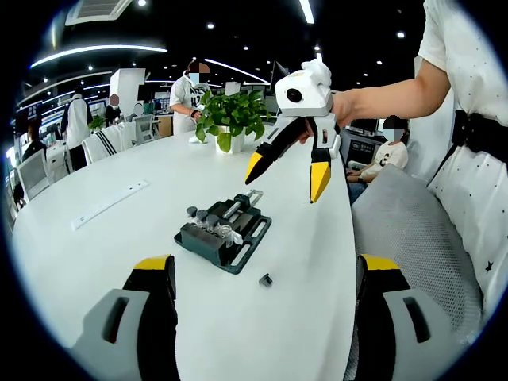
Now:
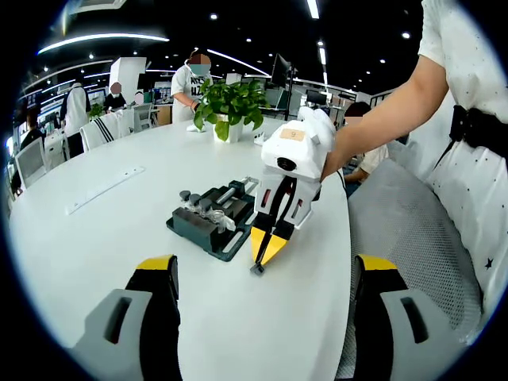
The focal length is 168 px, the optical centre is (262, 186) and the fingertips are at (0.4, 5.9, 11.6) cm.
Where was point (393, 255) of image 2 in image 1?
[396, 261]
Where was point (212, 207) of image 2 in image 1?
[219, 223]
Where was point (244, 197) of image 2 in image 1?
[250, 210]
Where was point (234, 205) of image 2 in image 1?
[240, 218]
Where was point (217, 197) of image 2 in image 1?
[223, 211]
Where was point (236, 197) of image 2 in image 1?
[242, 210]
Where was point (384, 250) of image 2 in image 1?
[387, 255]
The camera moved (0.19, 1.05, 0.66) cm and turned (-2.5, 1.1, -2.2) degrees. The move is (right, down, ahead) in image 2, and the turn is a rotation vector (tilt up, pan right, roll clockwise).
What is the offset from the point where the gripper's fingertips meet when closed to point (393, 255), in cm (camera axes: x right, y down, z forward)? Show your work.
Match in image 1: (396, 261)
Lens distortion: too large to triangulate
Estimated depth ≈ 20.3 cm
Right of the camera ≈ 22.4 cm
Down from the camera ≈ 11.9 cm
Offset = (right, down, depth) - fingertips = (22.4, 11.9, 20.3) - (0.4, 5.9, 11.6) = (22.0, 6.0, 8.7) cm
Between the fingers? no
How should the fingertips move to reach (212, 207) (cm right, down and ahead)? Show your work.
Match in image 1: (219, 223)
Lens distortion: small
With the camera's turn undone = (219, 223) rotated by (2.5, -1.1, 2.2) degrees = (215, 214)
Shift in y = 214 - 207 = 7 px, too small to triangulate
Estimated depth ≈ 25.9 cm
Right of the camera ≈ -8.0 cm
Down from the camera ≈ 3.4 cm
Offset = (right, down, depth) - fingertips = (-8.0, 3.4, 25.9) - (0.4, 5.9, 11.6) = (-8.4, -2.5, 14.3) cm
Between the fingers? no
